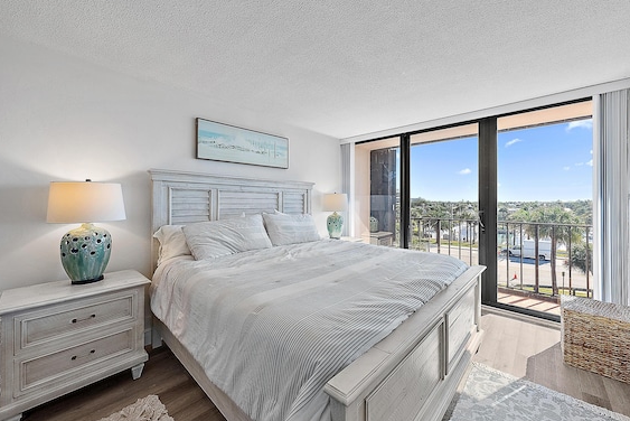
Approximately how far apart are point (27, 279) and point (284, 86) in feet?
8.19

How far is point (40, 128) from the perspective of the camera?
2.04 m

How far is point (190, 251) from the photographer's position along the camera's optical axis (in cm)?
240

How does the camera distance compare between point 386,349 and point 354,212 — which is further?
point 354,212

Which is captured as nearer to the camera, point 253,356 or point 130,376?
point 253,356

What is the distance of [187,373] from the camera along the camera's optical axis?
6.95 feet

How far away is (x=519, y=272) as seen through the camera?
3.55 metres

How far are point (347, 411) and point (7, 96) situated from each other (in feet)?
9.22

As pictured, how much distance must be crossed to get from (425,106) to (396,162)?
120 centimetres

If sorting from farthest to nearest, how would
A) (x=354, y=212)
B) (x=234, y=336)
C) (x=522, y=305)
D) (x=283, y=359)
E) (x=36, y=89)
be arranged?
(x=354, y=212)
(x=522, y=305)
(x=36, y=89)
(x=234, y=336)
(x=283, y=359)

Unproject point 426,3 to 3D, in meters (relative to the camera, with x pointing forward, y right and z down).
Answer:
(1.50, 0.62, -1.14)

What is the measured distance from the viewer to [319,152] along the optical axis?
432 centimetres

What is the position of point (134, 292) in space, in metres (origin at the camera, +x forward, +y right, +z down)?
(2.03, -1.29, 0.59)

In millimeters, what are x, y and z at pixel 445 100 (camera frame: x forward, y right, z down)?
(2908, 1383, -1167)

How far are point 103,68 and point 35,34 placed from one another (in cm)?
47

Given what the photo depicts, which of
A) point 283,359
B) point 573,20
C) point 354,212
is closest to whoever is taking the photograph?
point 283,359

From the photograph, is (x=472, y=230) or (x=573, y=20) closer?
(x=573, y=20)

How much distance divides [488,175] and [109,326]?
12.8ft

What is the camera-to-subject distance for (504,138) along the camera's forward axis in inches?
128

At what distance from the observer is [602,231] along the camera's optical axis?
250cm

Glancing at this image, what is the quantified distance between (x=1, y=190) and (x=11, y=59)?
904 millimetres

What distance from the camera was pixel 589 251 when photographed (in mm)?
3025

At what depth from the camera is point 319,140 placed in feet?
14.2
